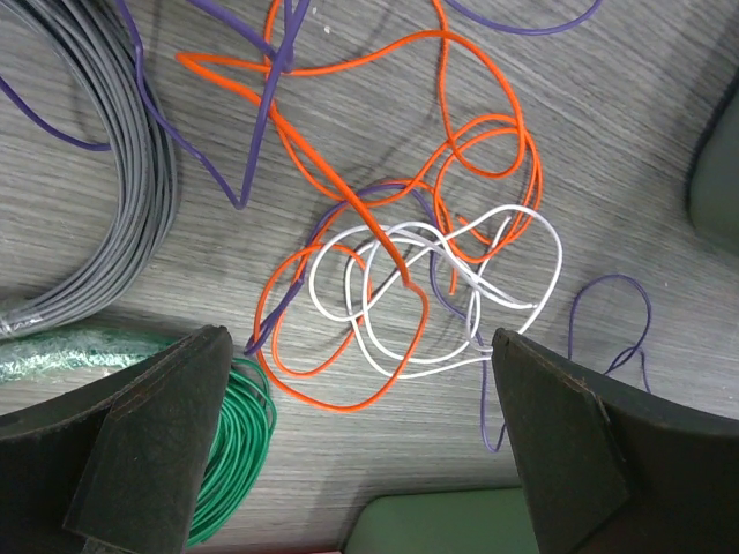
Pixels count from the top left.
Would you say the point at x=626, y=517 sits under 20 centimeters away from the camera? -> Yes
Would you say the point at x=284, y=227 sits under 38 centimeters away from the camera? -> Yes
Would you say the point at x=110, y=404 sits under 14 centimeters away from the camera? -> Yes
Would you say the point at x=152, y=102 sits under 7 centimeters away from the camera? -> No
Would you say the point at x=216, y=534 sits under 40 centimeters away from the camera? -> Yes
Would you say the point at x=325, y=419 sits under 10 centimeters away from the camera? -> No
